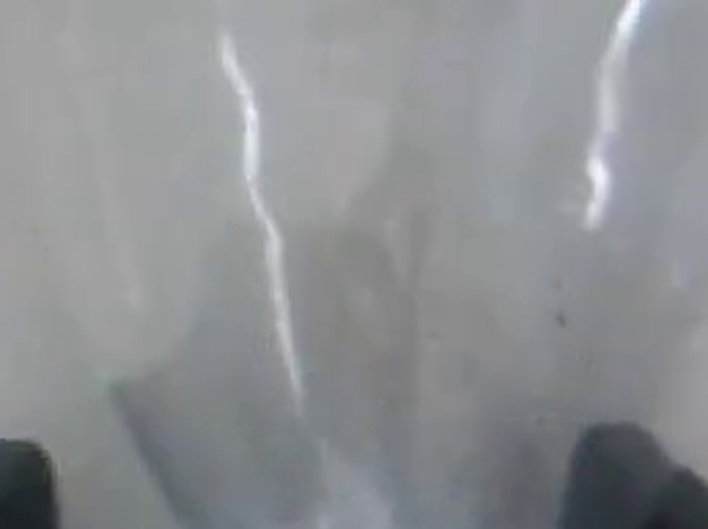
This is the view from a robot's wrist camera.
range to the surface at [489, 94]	12 centimetres
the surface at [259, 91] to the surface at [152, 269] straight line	2 centimetres
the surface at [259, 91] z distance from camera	13 centimetres
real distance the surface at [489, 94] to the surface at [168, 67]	3 centimetres
